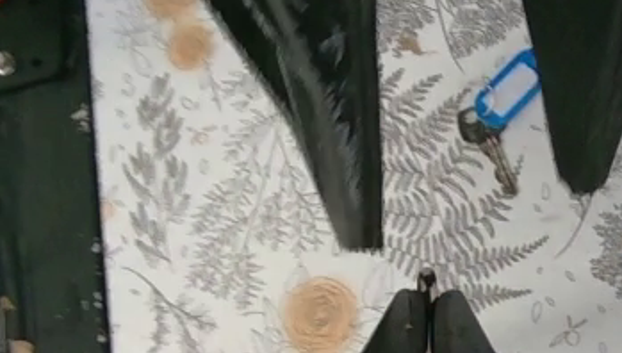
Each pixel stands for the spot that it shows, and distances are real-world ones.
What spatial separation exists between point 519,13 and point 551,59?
25.1 centimetres

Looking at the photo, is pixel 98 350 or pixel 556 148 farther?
pixel 98 350

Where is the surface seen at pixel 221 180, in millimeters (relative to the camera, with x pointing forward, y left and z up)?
(429, 46, -3)

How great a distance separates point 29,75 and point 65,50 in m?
0.024

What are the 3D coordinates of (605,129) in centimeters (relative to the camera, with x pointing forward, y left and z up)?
(15.4, -6.1, 1.0)

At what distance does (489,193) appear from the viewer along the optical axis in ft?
1.246

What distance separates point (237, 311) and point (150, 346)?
1.97 inches

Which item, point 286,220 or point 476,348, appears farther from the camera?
point 286,220

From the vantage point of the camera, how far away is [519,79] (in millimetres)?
390

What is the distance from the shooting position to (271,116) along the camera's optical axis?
1.410 ft

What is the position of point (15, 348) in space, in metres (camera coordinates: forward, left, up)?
(0.437, 0.156, -0.093)

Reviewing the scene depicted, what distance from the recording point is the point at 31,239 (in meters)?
0.453

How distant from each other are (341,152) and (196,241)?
29.3 centimetres

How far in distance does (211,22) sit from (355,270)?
0.560 feet

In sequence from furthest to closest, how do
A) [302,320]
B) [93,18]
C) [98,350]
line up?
[93,18], [98,350], [302,320]

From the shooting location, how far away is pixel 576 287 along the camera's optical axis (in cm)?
35.3

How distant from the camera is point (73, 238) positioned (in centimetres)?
44.6

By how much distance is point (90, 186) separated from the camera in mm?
452

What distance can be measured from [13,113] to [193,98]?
11.1cm

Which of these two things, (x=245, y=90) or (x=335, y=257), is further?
(x=245, y=90)

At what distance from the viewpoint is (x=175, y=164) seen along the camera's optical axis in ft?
1.444

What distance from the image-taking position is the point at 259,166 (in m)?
0.424

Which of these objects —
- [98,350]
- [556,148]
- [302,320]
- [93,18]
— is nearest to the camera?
[556,148]
